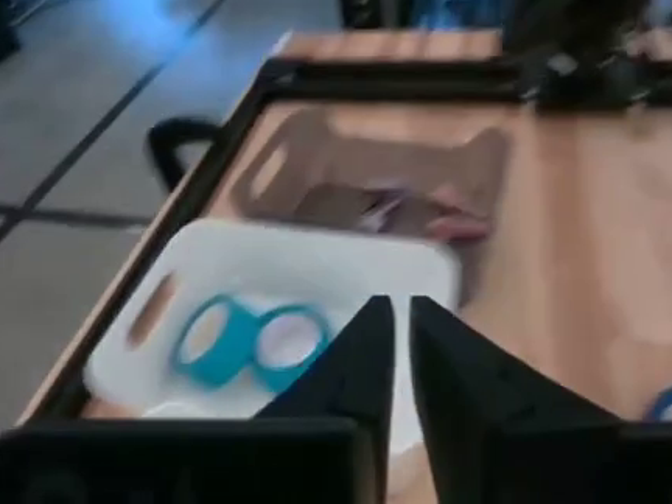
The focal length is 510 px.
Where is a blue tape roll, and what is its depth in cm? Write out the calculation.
Pixel: (217, 366)
Opposite edges: (198, 382), (237, 303)
Span in the image = √((237 − 198)² + (382 − 303)²) = 88 px
Real span ≈ 5.6 cm
Distance from the camera = focal length × real span ÷ span in the image = 510 × 5.6 ÷ 88 = 32.5 cm
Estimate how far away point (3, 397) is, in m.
1.339
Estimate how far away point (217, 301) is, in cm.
35.6
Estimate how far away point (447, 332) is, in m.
0.086
